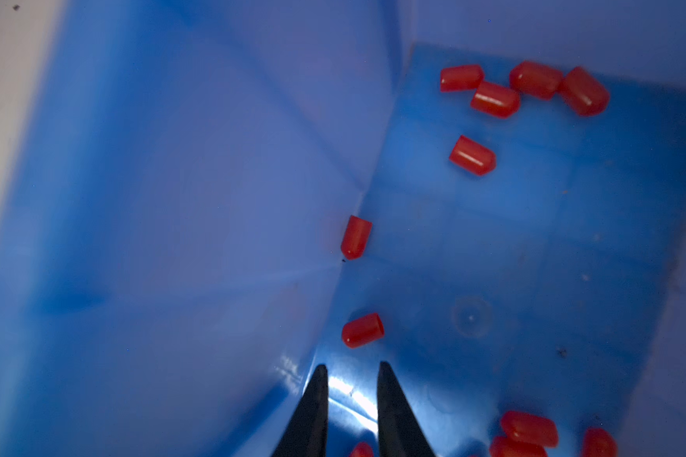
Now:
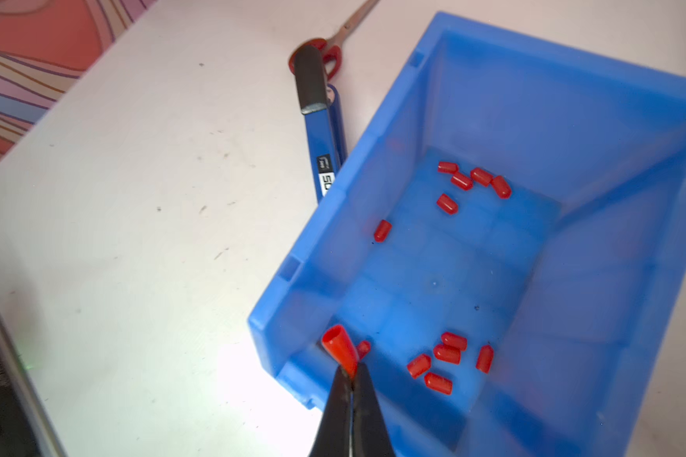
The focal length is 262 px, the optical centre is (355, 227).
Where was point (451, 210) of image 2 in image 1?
[481, 166]
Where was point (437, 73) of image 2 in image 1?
out of view
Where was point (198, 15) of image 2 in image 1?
out of view
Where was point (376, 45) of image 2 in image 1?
out of view
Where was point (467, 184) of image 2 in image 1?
[508, 104]
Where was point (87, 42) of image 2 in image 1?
out of view
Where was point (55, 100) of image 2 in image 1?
out of view
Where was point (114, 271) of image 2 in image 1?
out of view
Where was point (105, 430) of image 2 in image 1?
out of view
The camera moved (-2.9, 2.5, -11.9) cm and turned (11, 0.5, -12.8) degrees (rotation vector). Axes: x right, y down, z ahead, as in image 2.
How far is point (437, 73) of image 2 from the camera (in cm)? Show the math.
Match in image 1: out of view, so can't triangulate
Estimated depth ≈ 19.4 cm
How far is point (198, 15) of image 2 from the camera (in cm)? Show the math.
Match in image 1: out of view, so can't triangulate
Estimated depth ≈ 39.1 cm
